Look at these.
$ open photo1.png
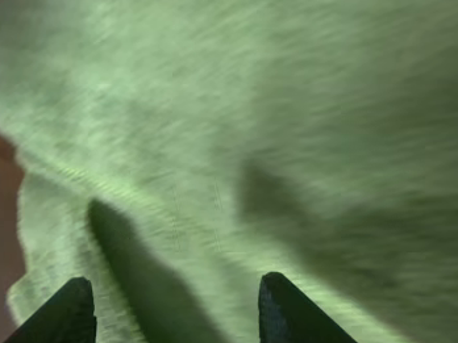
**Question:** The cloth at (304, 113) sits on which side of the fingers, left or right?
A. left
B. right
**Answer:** B

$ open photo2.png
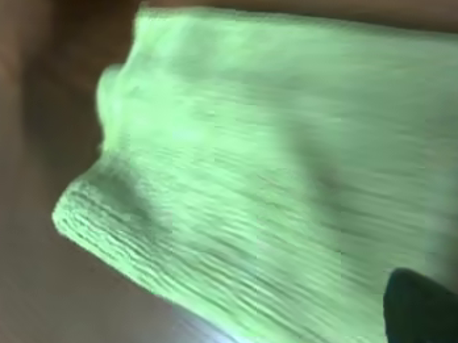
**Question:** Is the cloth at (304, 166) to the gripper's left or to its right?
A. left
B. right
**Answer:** B

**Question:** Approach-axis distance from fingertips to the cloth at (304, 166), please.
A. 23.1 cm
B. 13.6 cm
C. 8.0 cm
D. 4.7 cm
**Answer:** C

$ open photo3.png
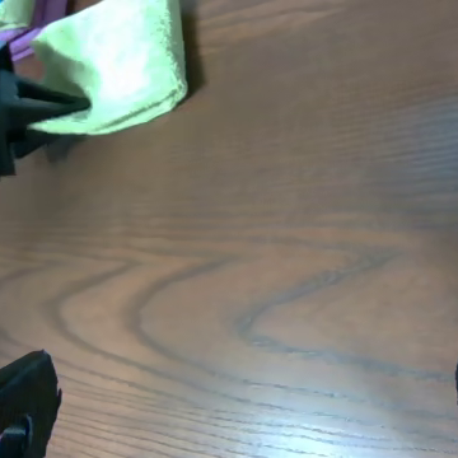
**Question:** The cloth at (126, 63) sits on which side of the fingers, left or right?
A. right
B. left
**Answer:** B

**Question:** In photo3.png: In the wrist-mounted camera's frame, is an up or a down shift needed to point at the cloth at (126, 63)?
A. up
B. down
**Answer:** A

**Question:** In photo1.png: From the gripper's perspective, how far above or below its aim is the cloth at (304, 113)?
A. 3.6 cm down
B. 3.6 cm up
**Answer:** B

